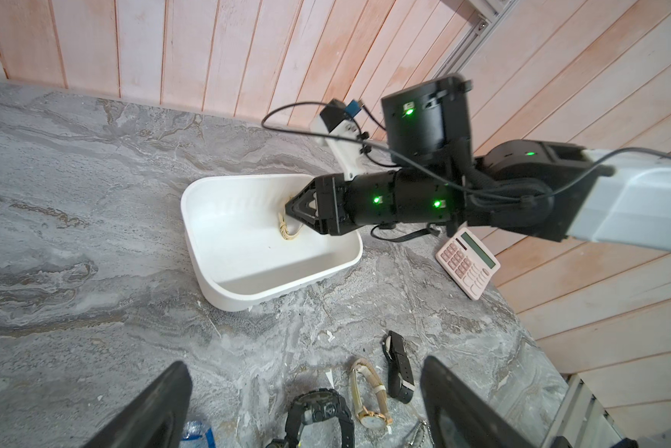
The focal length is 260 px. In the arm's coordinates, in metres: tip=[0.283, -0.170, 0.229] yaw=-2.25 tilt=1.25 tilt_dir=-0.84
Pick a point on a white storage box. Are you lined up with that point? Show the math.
White storage box: at (249, 265)
Going straight down, the gripper lands at: (214, 430)
Offset right in the picture ≈ 0.011 m
Offset up in the picture ≈ 0.169 m
Picture right, in the arm's axes = (cos(yaw), sin(yaw)) = (cos(-2.25), sin(-2.25)) = (-0.628, -0.778)
Picture up, in the arm's axes = (-sin(yaw), cos(yaw)) = (0.778, -0.628)
Move = offset right × picture right + offset up × picture up = 0.011 × (-0.628, -0.778) + 0.169 × (0.778, -0.628) = (0.125, -0.115) m
Target = tip + move = (0.283, -0.170) + (0.125, -0.115) = (0.408, -0.285) m
Length of the move = √(0.125² + (-0.115)²) = 0.170 m
Lined up (within 0.02 m)? 0.170 ≥ 0.02, so no
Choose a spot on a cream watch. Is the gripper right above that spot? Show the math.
Cream watch: at (374, 420)
Going straight down, the gripper lands at: (214, 430)
Offset right in the picture ≈ 0.179 m
Offset up in the picture ≈ 0.016 m
Picture right, in the arm's axes = (cos(yaw), sin(yaw)) = (cos(-2.25), sin(-2.25)) = (-0.628, -0.778)
Picture up, in the arm's axes = (-sin(yaw), cos(yaw)) = (0.778, -0.628)
Move = offset right × picture right + offset up × picture up = 0.179 × (-0.628, -0.778) + 0.016 × (0.778, -0.628) = (-0.100, -0.149) m
Target = tip + move = (0.283, -0.170) + (-0.100, -0.149) = (0.183, -0.319) m
Length of the move = √((-0.100)² + (-0.149)²) = 0.179 m
Lined up (within 0.02 m)? 0.179 ≥ 0.02, so no
